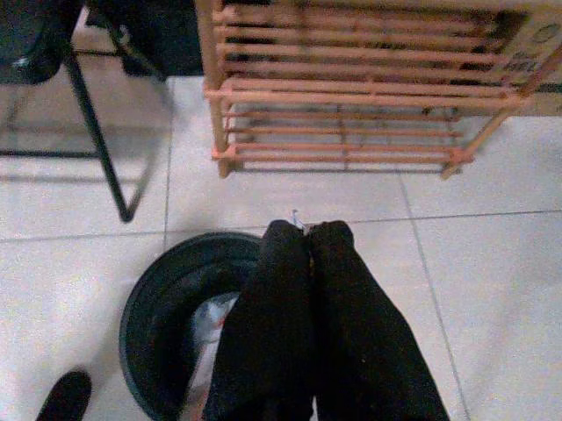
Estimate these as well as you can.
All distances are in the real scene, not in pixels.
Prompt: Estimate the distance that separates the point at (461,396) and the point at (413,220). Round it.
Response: 35 cm.

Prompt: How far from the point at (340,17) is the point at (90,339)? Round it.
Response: 76 cm.

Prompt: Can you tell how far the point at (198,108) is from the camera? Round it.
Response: 87 cm.

